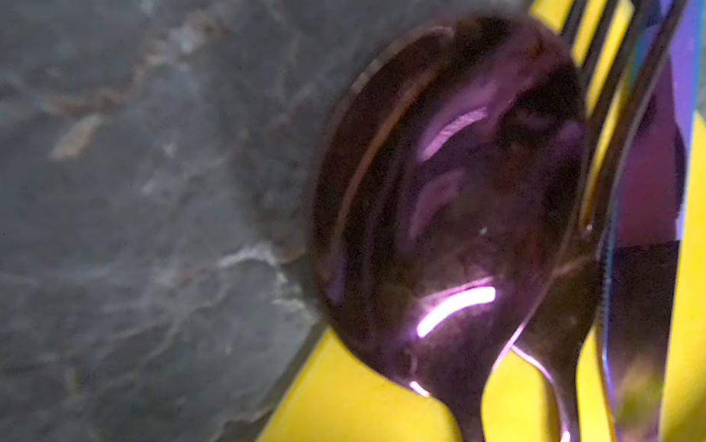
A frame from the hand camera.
> Camera-to-spot at pixel (670, 397) range?
103 millimetres
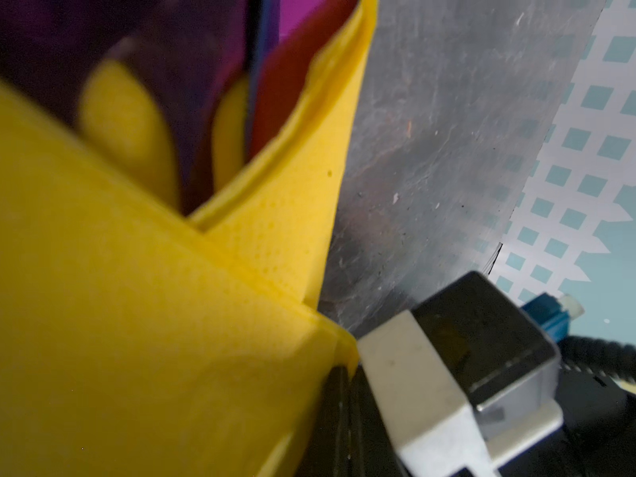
> Camera-to-spot at pixel (448, 287) range?
79 millimetres
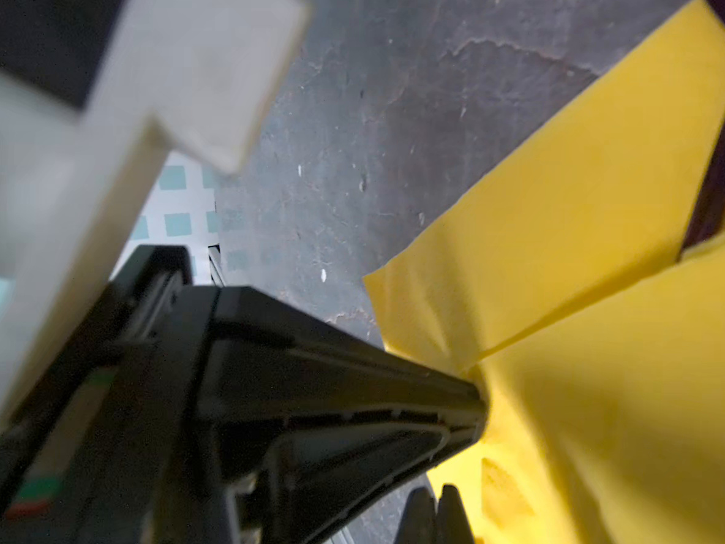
> Camera-to-spot at pixel (185, 480) range?
87 millimetres
